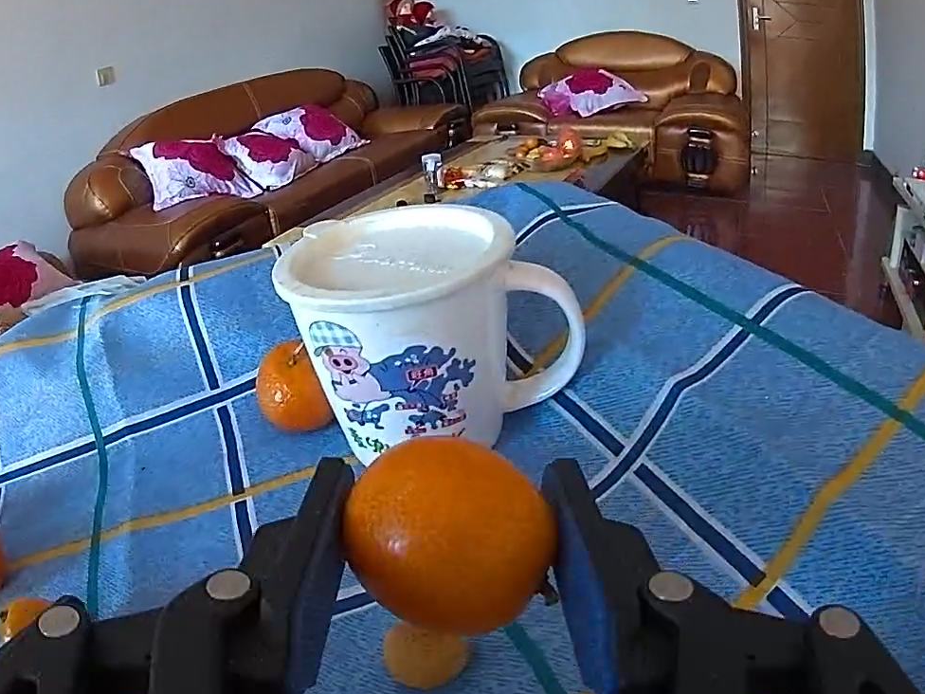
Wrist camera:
(1) How broad is the mug located at column 397, row 298? Answer in a sentence.
Solution: The real width of the mug located at column 397, row 298 is roughly 0.101 metres.
(2) Give me the range from the camera to the mug located at column 397, row 298. Answer in a sentence.
Solution: The camera is separated from the mug located at column 397, row 298 by 0.197 metres.
(3) Tell me the distance from the camera to the orange located at column 449, row 538. Answer in a sentence.
Solution: The estimated depth of the orange located at column 449, row 538 from the camera is 0.089 metres.
